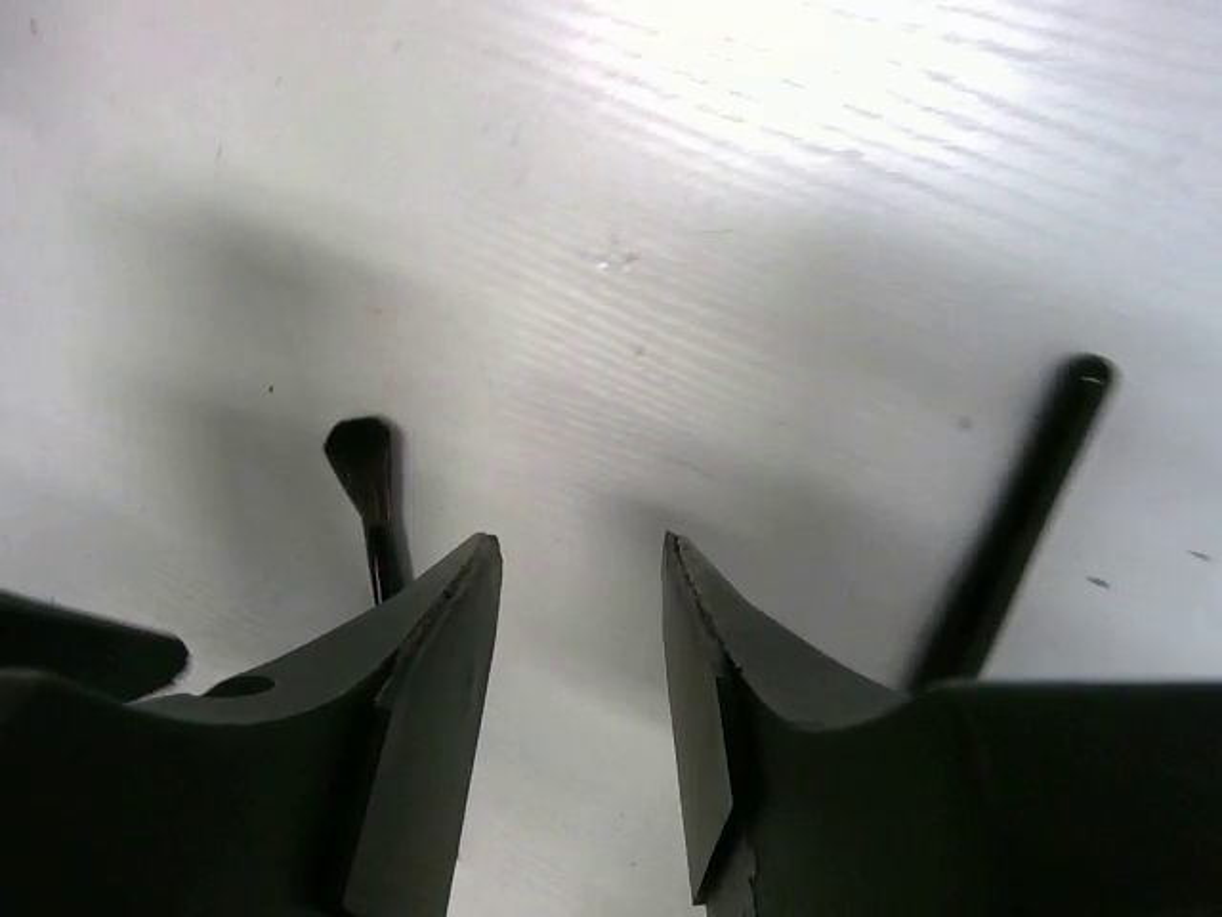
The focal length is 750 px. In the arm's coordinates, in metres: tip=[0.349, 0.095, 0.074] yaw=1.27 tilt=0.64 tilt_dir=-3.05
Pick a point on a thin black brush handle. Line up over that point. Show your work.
Thin black brush handle: pixel (978, 606)
Going straight down, the gripper lands at: (650, 466)
Gap right in the image ≈ 0.086 m
Gap up in the image ≈ -0.027 m
Image right, in the arm's axes = (cos(yaw), sin(yaw)) = (cos(1.27), sin(1.27)) = (0.296, 0.955)
Image up, in the arm's axes = (-sin(yaw), cos(yaw)) = (-0.955, 0.296)
Move = gap right × image right + gap up × image up = 0.086 × (0.296, 0.955) + (-0.027) × (-0.955, 0.296) = (0.051, 0.074) m
Goal = tip + move = (0.349, 0.095) + (0.051, 0.074) = (0.400, 0.169) m
Distance to move = √(0.051² + 0.074²) = 0.090 m
Lined up to begin with (within 0.02 m)? 0.090 ≥ 0.02, so no
